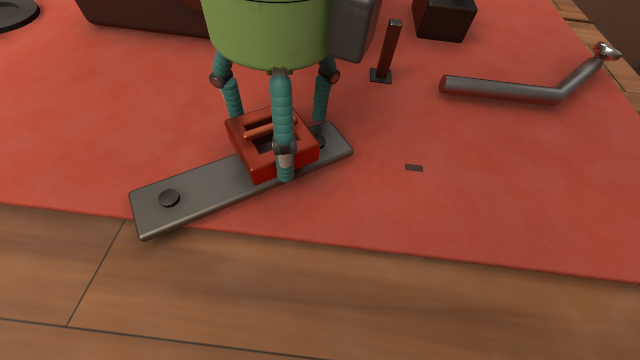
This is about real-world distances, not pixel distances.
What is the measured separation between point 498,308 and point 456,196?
97mm

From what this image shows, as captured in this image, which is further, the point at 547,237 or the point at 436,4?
the point at 436,4

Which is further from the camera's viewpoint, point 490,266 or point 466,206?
point 466,206

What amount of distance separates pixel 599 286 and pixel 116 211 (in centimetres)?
40.5

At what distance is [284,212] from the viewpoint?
0.24m

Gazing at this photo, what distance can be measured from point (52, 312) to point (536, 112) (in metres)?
0.51

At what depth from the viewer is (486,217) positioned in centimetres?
25.3

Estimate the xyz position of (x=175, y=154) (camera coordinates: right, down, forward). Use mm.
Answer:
(-139, -24, 269)

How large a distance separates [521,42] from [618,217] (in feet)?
1.00

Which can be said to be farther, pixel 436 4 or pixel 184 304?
pixel 436 4

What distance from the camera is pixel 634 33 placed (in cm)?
109.6

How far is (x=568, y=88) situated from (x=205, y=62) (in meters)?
0.45

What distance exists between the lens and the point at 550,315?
21.6 centimetres

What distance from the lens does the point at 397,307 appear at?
21.1cm

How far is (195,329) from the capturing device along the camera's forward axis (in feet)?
0.64

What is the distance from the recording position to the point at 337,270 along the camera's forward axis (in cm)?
22.4

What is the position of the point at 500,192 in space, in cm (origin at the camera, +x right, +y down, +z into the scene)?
(17.4, 1.2, 27.0)

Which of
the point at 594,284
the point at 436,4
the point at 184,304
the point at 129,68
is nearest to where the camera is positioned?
the point at 184,304

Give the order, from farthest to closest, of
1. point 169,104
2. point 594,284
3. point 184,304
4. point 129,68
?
point 129,68
point 169,104
point 594,284
point 184,304

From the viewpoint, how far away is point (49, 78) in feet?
1.04

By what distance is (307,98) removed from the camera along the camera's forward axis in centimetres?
32.7

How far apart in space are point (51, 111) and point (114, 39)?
0.452 feet

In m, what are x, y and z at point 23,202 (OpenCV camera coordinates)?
(-0.245, 0.019, 0.231)
